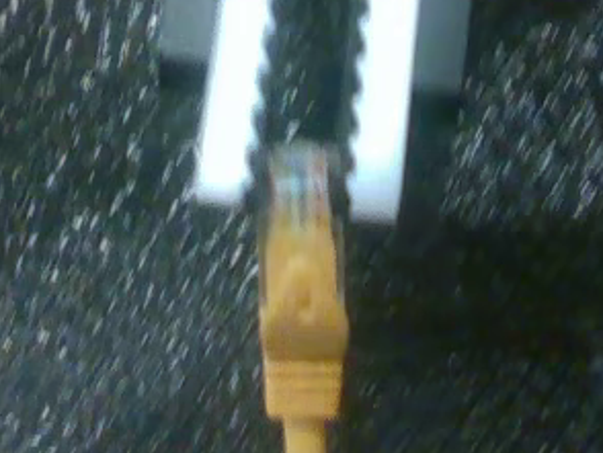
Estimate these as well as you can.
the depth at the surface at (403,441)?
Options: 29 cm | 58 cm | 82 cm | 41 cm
41 cm
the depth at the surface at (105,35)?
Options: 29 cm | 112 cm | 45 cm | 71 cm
45 cm
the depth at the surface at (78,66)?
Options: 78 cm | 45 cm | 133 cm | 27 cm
45 cm
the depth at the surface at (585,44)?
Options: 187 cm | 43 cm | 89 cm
43 cm
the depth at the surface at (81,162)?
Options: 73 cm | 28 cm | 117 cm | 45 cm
45 cm
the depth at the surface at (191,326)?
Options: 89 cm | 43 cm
43 cm
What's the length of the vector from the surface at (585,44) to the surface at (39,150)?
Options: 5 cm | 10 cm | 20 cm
20 cm
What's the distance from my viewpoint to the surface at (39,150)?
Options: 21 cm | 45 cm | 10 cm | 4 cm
45 cm
